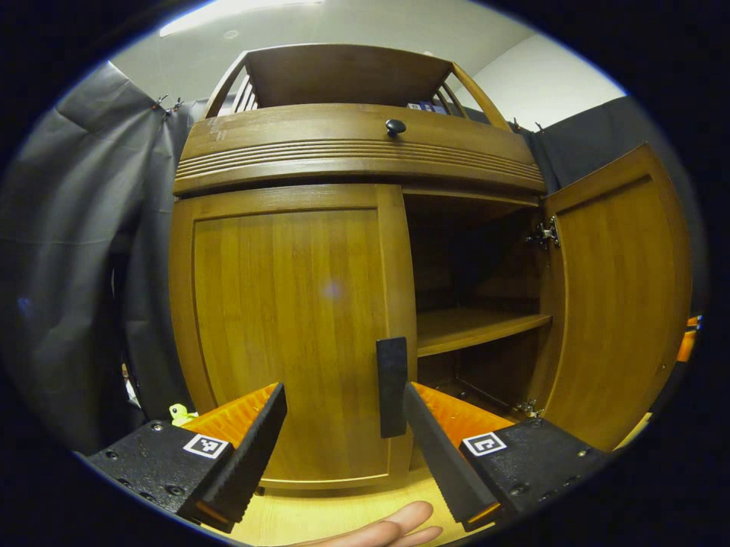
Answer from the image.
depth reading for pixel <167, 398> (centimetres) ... 39.2
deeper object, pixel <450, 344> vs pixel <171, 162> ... pixel <171, 162>
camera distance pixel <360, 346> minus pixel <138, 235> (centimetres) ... -17.0
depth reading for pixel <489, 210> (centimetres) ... 35.3
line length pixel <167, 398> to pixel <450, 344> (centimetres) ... 68.0
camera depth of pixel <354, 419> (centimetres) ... 22.3
